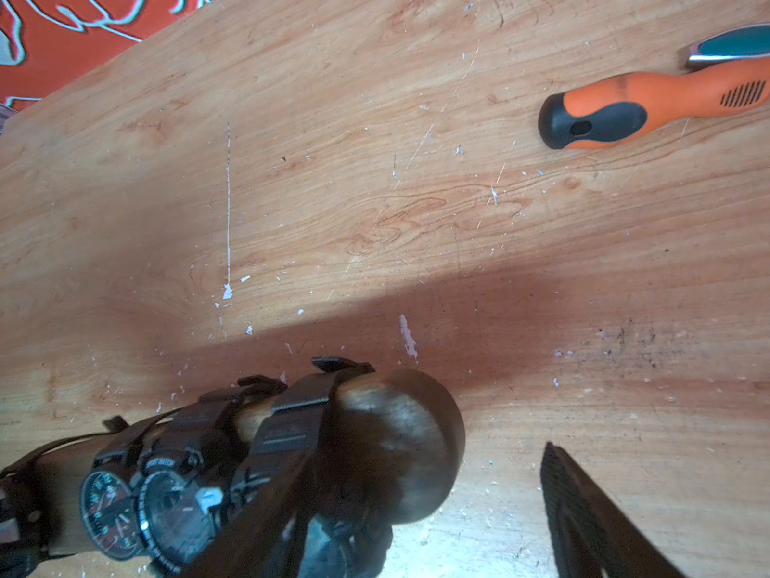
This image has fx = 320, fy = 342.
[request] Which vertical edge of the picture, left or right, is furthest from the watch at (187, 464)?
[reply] right
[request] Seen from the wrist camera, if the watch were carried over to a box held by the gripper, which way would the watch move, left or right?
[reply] right
